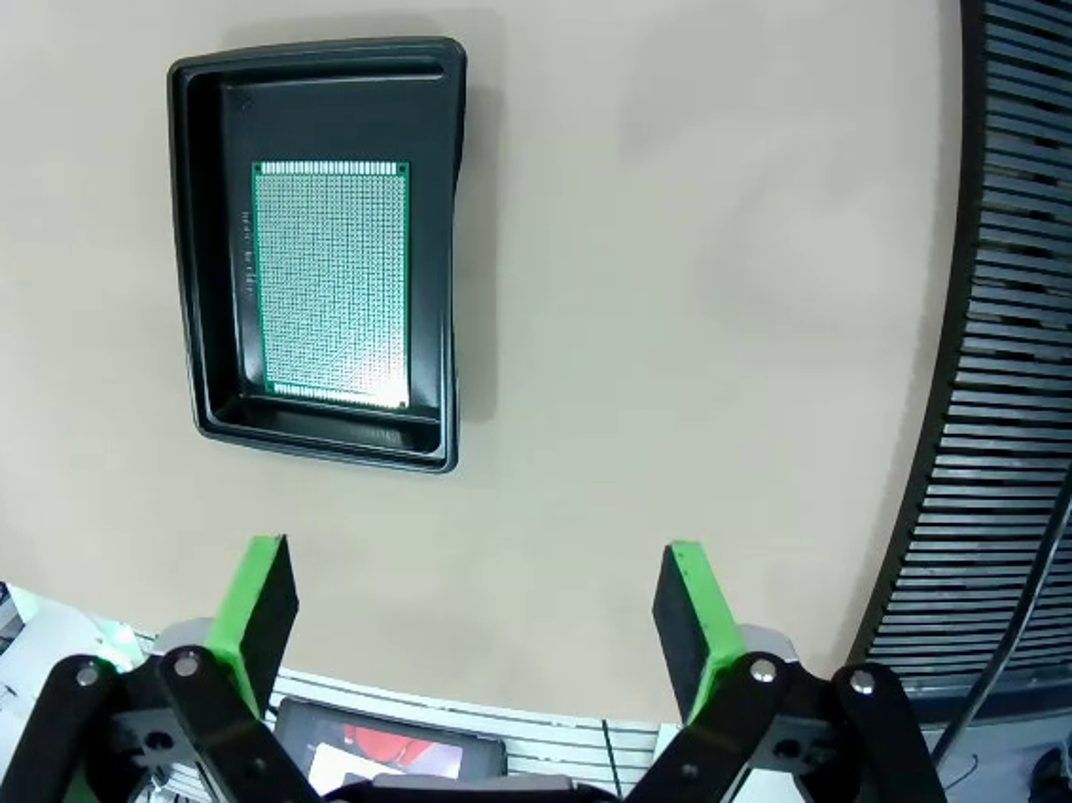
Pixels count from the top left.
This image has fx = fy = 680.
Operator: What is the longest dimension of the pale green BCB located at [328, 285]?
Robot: about 4.7 in
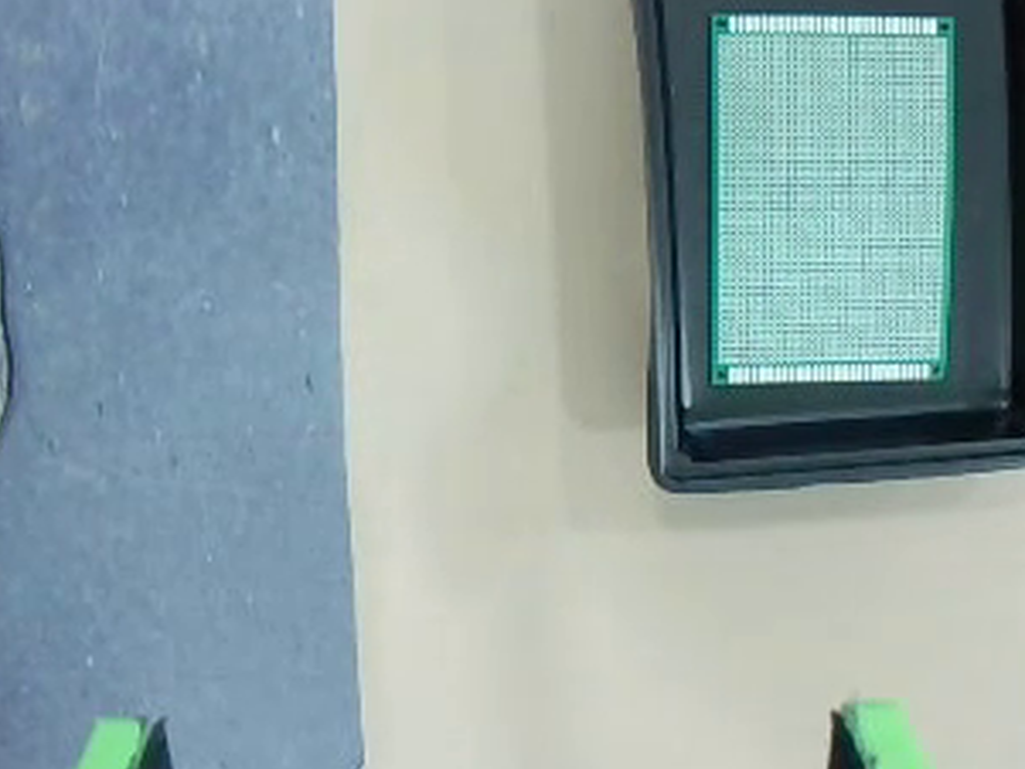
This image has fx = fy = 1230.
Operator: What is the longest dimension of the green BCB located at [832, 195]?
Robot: about 4.7 in
